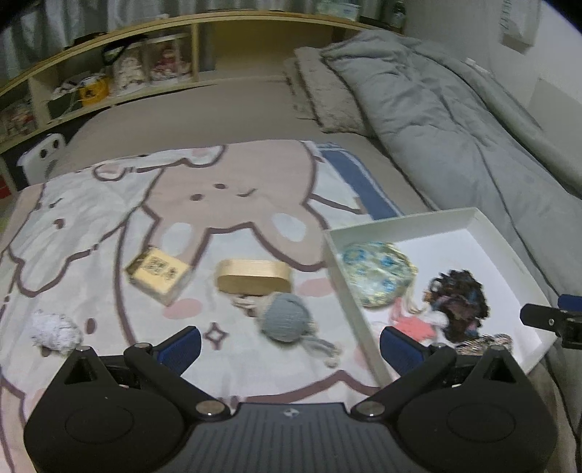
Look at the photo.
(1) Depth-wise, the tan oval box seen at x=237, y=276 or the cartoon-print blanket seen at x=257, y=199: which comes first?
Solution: tan oval box
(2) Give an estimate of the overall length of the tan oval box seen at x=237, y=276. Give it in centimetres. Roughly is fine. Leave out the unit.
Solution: 9
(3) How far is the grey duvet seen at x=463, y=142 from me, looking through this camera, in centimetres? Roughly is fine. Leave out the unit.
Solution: 47
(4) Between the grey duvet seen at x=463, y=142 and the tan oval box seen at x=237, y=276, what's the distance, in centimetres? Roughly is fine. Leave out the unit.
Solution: 56
